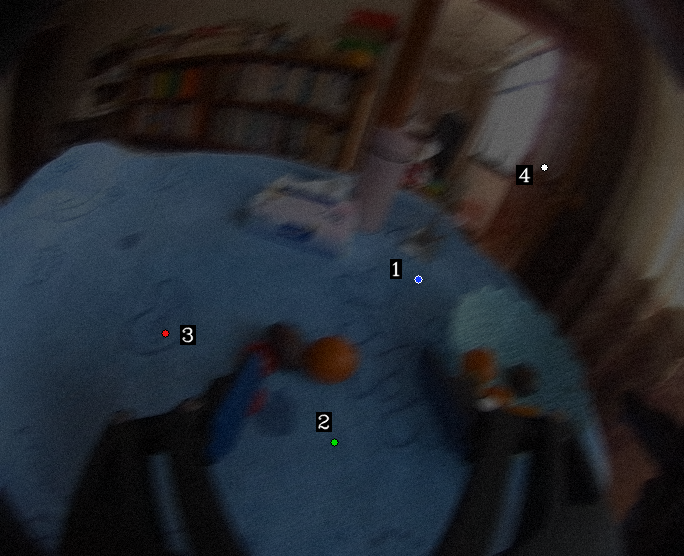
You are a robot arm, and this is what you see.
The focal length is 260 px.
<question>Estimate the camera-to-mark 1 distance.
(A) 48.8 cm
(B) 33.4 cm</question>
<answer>B</answer>
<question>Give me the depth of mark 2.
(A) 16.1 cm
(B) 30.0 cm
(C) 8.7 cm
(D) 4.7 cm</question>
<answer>A</answer>
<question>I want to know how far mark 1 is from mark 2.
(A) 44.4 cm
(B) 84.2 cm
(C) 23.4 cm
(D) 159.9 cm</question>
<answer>C</answer>
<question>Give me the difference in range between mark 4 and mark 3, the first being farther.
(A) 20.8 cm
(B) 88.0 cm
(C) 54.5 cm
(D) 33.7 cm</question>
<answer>C</answer>
